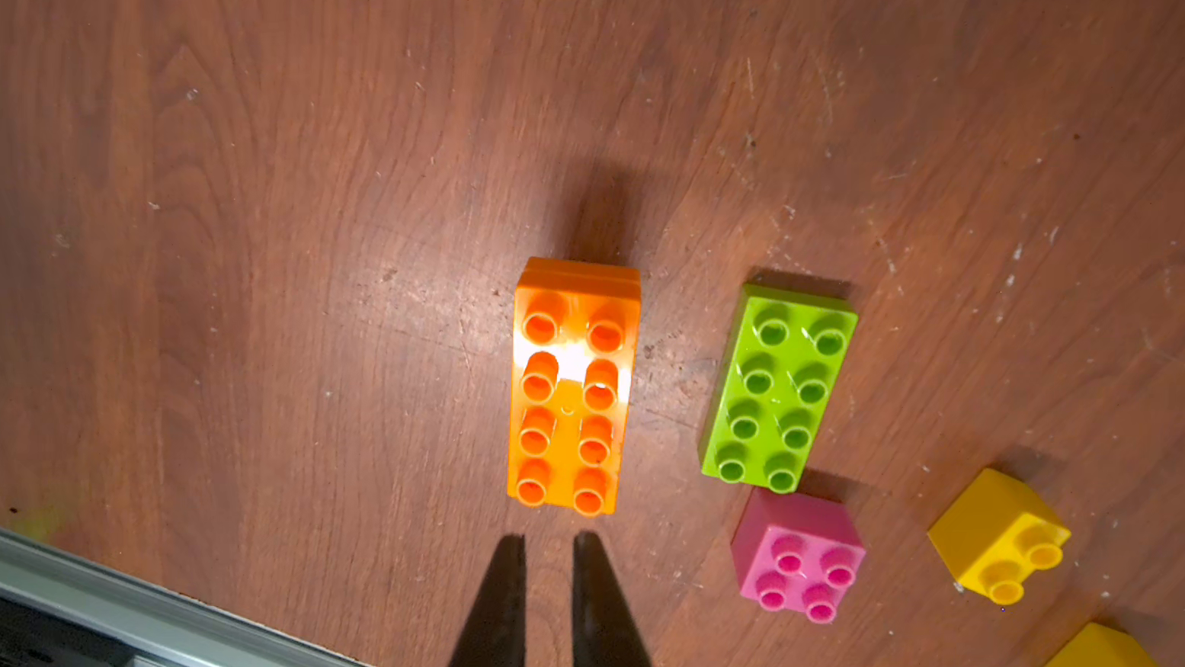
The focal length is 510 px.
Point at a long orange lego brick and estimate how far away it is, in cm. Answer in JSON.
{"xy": [575, 319], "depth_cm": 12.9}
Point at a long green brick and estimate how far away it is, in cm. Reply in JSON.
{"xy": [794, 331], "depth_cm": 15.3}
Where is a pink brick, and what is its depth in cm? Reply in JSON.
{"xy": [794, 544], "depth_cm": 16.7}
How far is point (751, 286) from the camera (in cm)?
15.9
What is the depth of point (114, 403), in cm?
21.8
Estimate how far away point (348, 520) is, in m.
0.222
